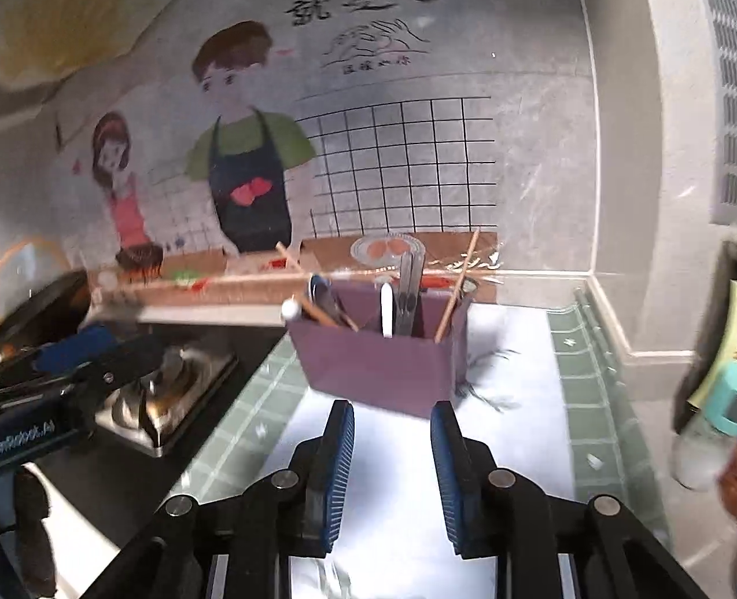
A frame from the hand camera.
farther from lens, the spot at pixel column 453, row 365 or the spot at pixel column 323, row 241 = spot at pixel column 323, row 241
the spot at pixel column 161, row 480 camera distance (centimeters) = 30.8
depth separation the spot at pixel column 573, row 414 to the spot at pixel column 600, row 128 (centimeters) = 4.7
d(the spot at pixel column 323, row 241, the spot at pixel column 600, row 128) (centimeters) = 45.0
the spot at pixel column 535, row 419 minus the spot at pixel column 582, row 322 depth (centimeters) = -10.7
